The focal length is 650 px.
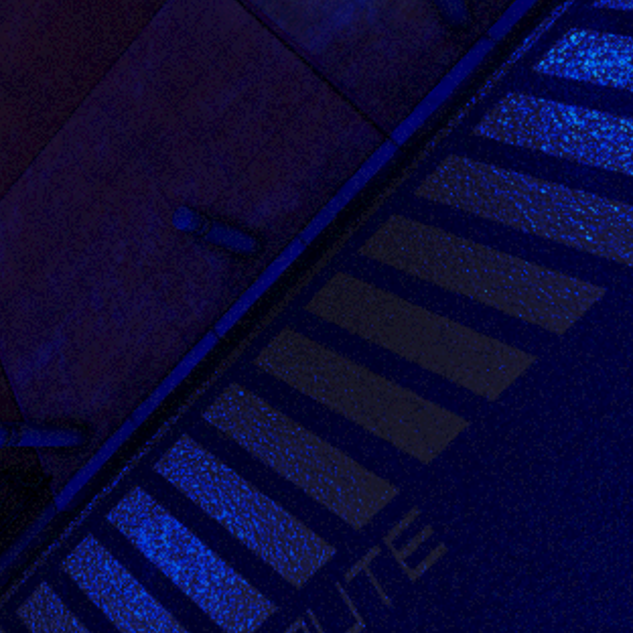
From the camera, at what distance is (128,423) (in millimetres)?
6758

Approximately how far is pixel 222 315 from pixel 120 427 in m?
1.57

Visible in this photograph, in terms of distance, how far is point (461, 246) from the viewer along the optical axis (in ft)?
18.1

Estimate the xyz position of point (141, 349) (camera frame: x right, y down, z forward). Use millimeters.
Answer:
(-1802, 288, 6840)

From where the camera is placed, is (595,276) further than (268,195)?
No

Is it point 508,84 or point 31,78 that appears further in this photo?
point 31,78

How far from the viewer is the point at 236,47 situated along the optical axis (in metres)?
6.88

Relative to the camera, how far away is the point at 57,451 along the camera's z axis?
7175 mm

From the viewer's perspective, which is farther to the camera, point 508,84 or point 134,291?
point 134,291

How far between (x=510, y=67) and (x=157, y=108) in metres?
4.06

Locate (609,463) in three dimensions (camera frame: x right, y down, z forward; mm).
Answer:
(2048, 976, 4784)

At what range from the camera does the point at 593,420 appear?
4.86m

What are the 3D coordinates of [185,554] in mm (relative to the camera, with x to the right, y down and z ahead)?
(-1195, 2101, 6424)

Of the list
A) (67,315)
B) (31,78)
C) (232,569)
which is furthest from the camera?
(31,78)

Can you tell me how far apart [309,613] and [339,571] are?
0.43 meters

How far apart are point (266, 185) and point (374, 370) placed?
83.0 inches

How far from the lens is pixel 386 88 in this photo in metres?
5.86

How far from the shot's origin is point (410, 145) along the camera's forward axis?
5.78 metres

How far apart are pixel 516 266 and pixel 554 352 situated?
723 millimetres

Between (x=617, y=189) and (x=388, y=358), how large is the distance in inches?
90.4

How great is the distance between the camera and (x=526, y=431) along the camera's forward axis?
5.08 meters

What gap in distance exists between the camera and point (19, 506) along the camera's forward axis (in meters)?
7.19

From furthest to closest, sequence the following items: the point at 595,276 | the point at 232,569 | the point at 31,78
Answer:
the point at 31,78
the point at 232,569
the point at 595,276
